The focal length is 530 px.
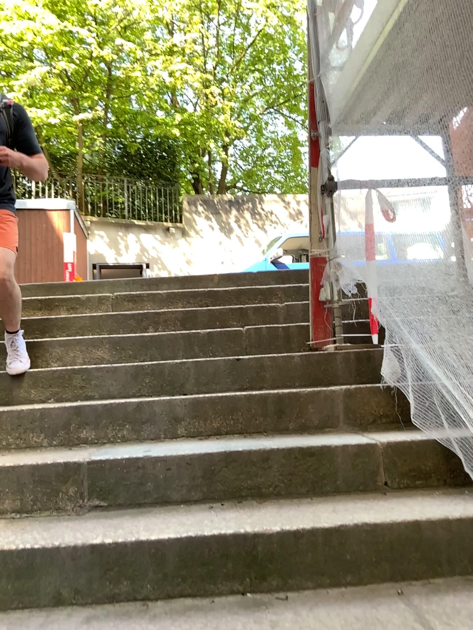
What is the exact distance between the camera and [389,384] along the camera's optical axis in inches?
85.7

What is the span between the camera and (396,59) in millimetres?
1959

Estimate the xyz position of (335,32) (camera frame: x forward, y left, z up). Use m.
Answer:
(2.70, -0.50, 1.44)

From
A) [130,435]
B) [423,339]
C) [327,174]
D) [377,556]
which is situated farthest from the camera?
[327,174]

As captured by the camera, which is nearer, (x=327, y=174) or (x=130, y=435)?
(x=130, y=435)

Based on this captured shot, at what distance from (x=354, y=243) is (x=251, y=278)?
58.2 inches

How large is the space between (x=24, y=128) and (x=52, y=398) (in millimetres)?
1342

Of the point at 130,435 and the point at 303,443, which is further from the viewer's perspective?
the point at 130,435

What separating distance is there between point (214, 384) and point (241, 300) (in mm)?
1059

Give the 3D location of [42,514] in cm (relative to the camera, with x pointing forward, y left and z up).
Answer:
(171, 63, -65)

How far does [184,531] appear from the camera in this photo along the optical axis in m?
1.51

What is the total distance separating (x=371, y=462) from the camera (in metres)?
1.82

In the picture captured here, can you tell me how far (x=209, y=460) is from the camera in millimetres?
1817

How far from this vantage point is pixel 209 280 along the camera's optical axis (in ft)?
12.8

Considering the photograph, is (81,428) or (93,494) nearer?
(93,494)

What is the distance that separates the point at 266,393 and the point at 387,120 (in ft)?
3.98

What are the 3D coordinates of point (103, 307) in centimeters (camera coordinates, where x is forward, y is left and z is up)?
(338, 86, 4)

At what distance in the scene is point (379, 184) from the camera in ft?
7.13

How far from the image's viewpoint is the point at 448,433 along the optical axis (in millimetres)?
1705

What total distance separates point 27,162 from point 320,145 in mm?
1537

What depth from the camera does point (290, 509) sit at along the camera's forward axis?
161 cm

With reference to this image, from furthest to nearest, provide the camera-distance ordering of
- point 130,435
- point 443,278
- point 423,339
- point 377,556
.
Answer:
point 130,435 > point 423,339 > point 443,278 > point 377,556

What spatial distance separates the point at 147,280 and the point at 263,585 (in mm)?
2742
